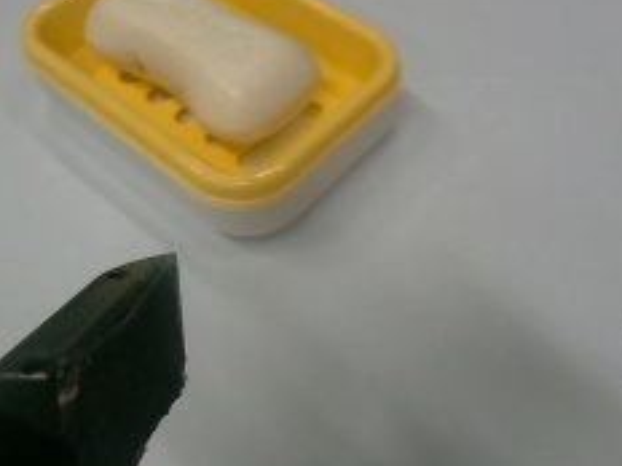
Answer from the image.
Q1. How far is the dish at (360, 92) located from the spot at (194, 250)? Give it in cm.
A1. 8.3 cm

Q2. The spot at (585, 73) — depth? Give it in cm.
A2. 26.4 cm

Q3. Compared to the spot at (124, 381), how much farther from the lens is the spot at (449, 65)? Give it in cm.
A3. 19.3 cm

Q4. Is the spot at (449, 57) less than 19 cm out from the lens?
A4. no

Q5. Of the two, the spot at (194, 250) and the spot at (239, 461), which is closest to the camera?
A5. the spot at (239, 461)

